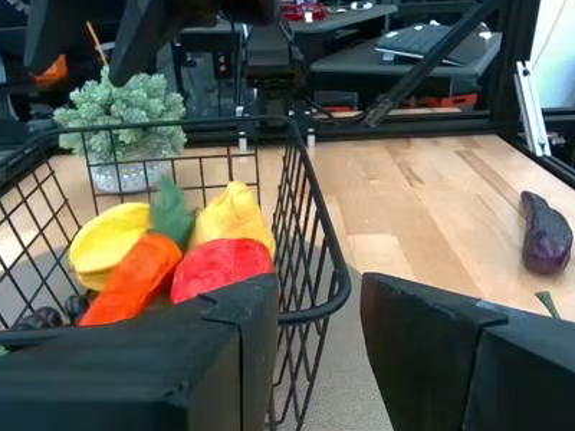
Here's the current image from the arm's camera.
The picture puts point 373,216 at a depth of 51.5 cm.
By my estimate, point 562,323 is 6.3 cm from the camera.
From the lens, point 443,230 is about 48.5 cm away.
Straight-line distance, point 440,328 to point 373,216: 44.9 cm.
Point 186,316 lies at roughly 6.5 cm from the camera.
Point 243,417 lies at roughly 6.6 cm from the camera.
